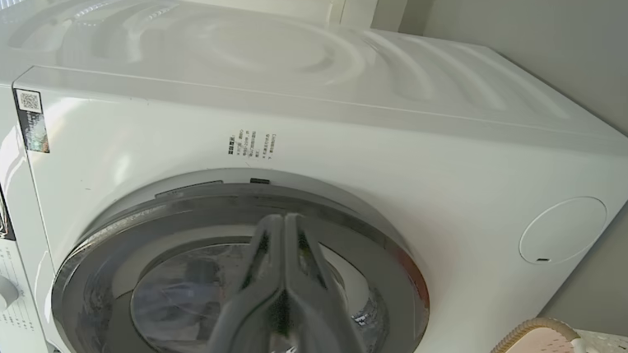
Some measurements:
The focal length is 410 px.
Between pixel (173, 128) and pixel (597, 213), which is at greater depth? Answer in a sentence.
Pixel (597, 213) is farther.
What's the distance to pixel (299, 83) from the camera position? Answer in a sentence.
Pixel (299, 83) sits about 451 millimetres away.
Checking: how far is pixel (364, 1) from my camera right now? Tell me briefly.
1145 millimetres.
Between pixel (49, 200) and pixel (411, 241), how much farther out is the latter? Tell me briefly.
84 millimetres behind.
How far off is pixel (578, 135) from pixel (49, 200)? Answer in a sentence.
The distance is about 584 millimetres.
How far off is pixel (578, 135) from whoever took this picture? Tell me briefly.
Around 462 millimetres.
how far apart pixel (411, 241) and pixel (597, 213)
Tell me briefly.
Around 219 millimetres.
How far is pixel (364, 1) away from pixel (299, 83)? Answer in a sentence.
I get 814 millimetres.
